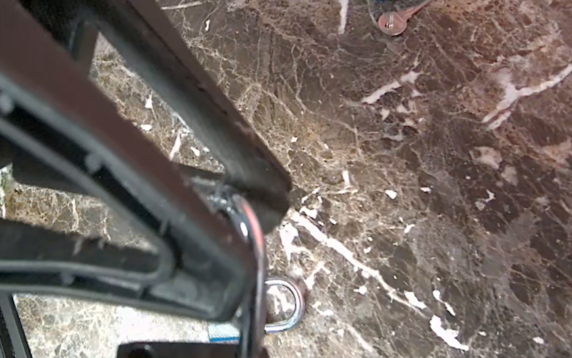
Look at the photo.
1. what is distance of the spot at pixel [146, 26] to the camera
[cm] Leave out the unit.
9.6
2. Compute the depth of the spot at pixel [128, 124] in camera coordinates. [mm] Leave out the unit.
79
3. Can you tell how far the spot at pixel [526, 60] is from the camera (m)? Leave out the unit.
0.320
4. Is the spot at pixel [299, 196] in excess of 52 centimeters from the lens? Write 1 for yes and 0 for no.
0
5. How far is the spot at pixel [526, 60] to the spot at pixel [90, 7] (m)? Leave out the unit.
0.298
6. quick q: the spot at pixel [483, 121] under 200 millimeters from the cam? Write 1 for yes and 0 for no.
0
